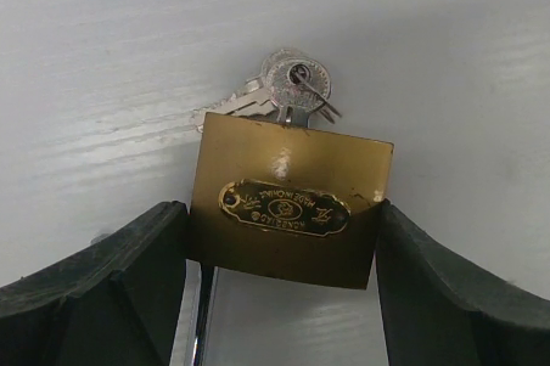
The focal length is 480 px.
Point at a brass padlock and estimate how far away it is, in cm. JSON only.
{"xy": [286, 202], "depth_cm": 13.5}
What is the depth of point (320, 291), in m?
0.169
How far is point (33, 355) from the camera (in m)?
0.062
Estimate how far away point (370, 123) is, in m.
0.164
